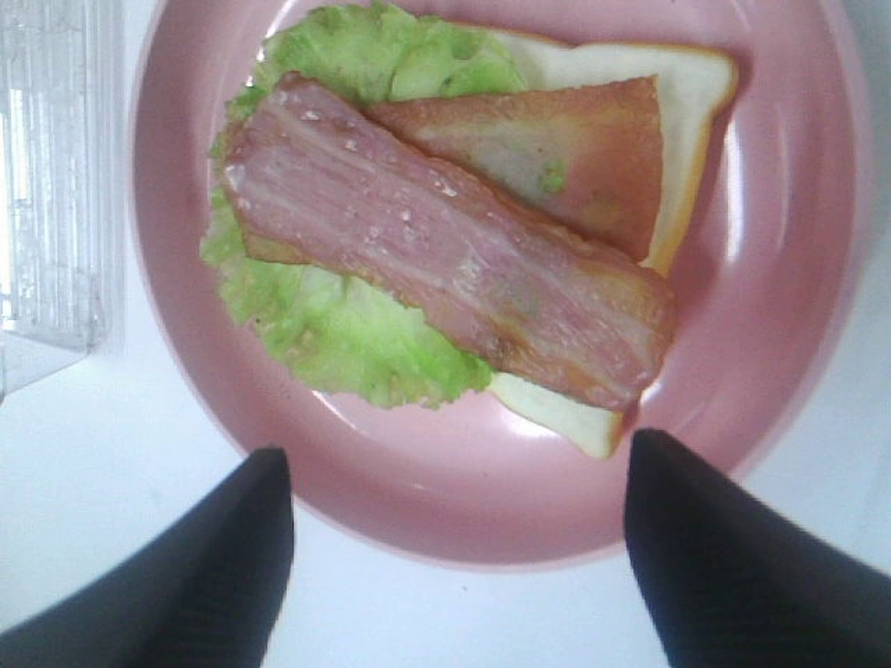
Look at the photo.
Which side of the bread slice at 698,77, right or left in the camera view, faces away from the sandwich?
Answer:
Right.
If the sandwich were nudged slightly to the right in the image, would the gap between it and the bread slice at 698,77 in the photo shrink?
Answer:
Yes.
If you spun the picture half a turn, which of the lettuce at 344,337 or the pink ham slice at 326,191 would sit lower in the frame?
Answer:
The pink ham slice.
